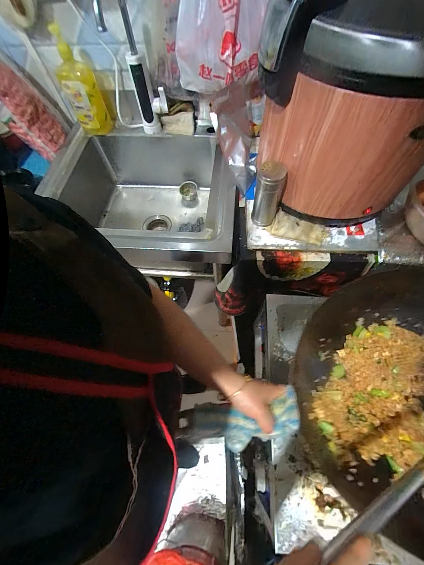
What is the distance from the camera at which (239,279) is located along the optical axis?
696mm

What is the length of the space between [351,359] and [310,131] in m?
0.441

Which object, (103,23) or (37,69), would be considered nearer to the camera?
(103,23)

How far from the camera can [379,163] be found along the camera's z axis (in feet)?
1.440

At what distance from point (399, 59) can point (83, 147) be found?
854 millimetres

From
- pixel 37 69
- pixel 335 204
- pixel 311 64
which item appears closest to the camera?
pixel 311 64

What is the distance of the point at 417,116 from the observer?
360 millimetres

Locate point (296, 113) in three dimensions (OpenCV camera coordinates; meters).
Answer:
(0.161, -0.325, 0.452)

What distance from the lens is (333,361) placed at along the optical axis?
44.9 cm

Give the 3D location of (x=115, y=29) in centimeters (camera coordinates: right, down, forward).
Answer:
(-23.5, -61.7, 57.5)

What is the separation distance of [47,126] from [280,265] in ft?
2.599

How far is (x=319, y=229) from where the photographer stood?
1.992 feet

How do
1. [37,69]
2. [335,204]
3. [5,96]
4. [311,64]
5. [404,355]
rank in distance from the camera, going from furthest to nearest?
1. [37,69]
2. [5,96]
3. [335,204]
4. [404,355]
5. [311,64]

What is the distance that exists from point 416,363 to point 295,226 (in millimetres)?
375

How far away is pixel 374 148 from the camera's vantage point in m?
0.414

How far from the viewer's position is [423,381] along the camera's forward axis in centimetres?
41.8

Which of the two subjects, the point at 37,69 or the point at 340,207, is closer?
the point at 340,207

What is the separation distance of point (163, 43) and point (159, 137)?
257 millimetres

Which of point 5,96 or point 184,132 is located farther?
point 184,132

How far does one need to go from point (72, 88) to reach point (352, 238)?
84.7 cm

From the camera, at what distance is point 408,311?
0.432 metres

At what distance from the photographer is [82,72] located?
668 mm

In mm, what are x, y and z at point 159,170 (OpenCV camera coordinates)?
(-207, -441, 926)
